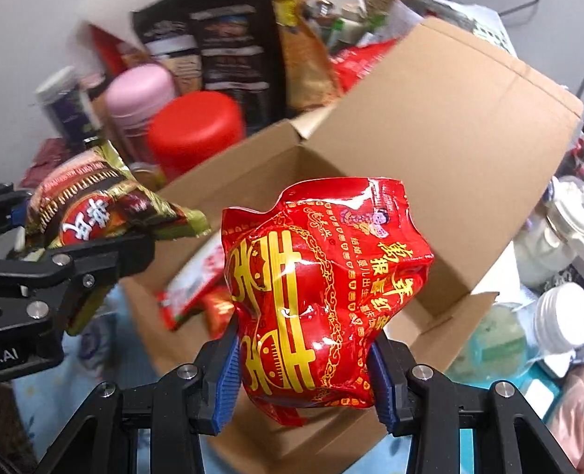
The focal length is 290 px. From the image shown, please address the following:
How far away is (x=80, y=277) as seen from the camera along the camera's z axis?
0.082 metres

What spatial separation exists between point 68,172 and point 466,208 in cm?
28.4

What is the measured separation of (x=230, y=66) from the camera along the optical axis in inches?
11.96

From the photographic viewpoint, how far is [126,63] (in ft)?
1.105

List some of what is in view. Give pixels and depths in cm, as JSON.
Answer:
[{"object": "cereal bag", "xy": [92, 207], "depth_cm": 9.5}, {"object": "box", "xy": [442, 123], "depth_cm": 23.6}]

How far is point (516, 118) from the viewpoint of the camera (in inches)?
7.89

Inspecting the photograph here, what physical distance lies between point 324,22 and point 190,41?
321 millimetres

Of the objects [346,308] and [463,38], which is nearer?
[346,308]

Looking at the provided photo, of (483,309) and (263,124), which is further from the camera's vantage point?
(263,124)

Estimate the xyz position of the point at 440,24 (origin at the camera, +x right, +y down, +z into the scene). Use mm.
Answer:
(180, -266, 248)

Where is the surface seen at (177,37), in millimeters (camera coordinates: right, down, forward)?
(-151, -257, 282)

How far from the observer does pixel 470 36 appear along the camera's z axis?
230 millimetres

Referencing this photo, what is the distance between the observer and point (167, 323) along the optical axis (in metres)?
0.279

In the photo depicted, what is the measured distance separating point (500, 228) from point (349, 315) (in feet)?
0.669

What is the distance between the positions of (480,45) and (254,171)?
0.307 metres

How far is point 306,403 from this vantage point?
8.3 centimetres

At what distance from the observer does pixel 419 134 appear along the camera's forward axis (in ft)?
0.806

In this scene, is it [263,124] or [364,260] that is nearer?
[364,260]
